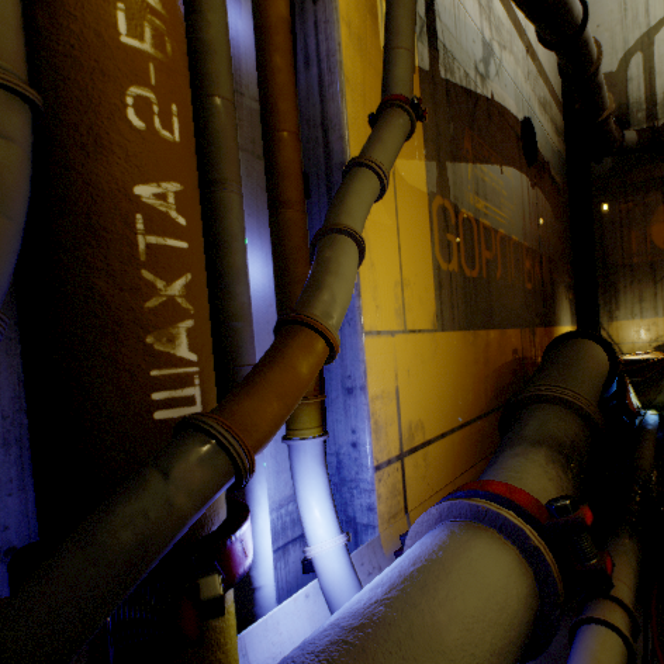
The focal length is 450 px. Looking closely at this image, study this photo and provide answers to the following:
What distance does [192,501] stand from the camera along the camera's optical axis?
1434mm

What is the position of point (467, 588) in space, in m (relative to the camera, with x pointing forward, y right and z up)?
(1.98, 0.63, -1.19)

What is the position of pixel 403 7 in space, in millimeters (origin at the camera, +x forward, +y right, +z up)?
(3554, 560, 2469)

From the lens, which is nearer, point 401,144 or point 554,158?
point 401,144

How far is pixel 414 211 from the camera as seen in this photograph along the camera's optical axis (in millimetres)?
4287

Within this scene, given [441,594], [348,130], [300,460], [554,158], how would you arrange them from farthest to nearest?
1. [554,158]
2. [348,130]
3. [300,460]
4. [441,594]

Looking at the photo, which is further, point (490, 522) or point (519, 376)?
point (519, 376)

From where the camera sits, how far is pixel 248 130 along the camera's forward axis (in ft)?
11.0

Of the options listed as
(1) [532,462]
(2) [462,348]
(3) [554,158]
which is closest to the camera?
(1) [532,462]

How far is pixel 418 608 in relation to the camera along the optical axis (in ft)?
5.88

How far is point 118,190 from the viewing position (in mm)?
1839

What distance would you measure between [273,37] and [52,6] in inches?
61.9

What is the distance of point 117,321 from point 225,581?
1.15 meters

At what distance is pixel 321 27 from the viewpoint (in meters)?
3.64

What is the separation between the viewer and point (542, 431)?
3698 mm

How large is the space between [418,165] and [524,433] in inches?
107

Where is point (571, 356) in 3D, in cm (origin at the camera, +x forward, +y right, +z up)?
(488, 273, -29)

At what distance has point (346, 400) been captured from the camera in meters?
3.55

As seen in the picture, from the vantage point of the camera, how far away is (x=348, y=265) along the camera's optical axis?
2409 millimetres

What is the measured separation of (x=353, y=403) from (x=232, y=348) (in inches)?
50.4

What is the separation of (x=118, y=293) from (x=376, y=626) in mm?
1630

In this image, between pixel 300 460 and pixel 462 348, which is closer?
pixel 300 460

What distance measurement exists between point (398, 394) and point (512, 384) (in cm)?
328
